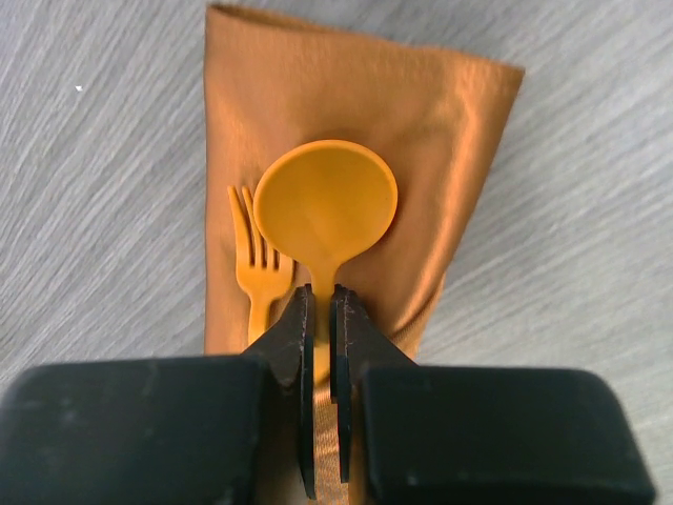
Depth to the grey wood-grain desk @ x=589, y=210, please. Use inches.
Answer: It's 5.1 in away.
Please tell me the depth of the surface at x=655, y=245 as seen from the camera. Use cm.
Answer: It's about 12.7 cm away.
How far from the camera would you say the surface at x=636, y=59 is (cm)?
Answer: 11.2 cm from the camera.
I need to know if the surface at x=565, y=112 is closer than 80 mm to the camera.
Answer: No
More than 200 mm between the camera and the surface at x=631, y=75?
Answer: No
